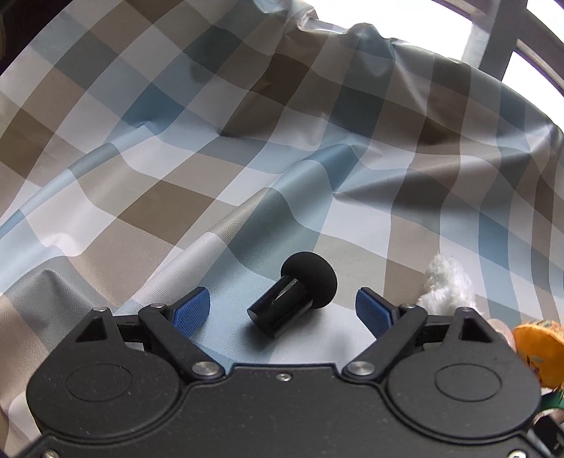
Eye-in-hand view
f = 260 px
Operator: Depth to the spot at (446, 123), please. Answer in centimetres. Number only.
Robot: 29.5
Operator: Estimate how far from the lens the spot at (275, 227) is. Answer in centimetres. Number only.
Robot: 19.4
Operator: Work out how far the spot at (309, 105) is from the spot at (438, 109). Answer in centimetres. Number only.
Robot: 18.4
Operator: What's the distance to the spot at (438, 109) from the camera position (centimetres)? Number only.
Robot: 29.4
Operator: the spot at (424, 197) further than 10 centimetres from cam
Robot: yes
